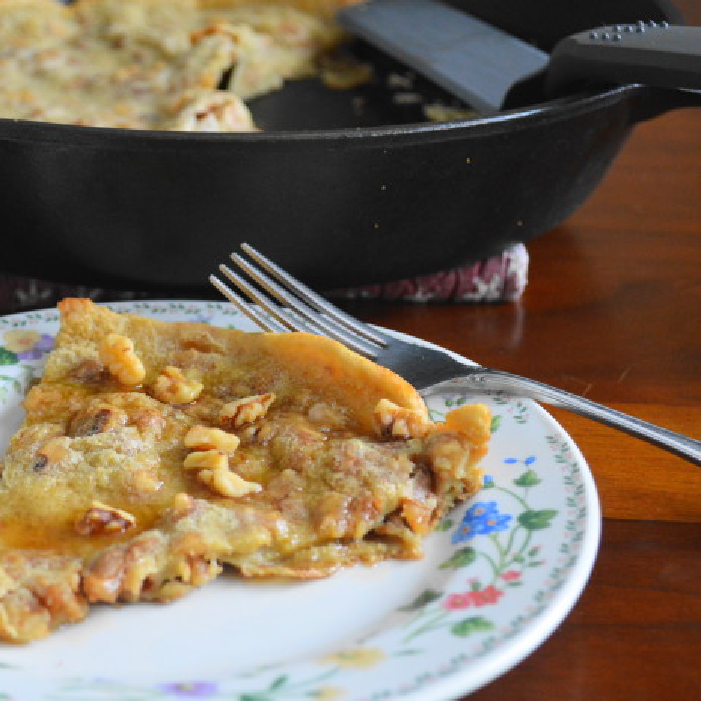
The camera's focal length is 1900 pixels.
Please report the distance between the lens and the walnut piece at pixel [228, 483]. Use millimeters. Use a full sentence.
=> By my estimate, the walnut piece at pixel [228, 483] is 416 millimetres from the camera.
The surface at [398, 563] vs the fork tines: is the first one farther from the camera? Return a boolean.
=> false
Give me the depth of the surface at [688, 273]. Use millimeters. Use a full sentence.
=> Looking through the camera, the surface at [688, 273] is about 588 millimetres away.
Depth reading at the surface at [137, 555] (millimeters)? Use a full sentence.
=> In this image, the depth of the surface at [137, 555] is roughly 397 millimetres.
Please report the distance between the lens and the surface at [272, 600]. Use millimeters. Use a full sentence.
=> By my estimate, the surface at [272, 600] is 401 millimetres from the camera.
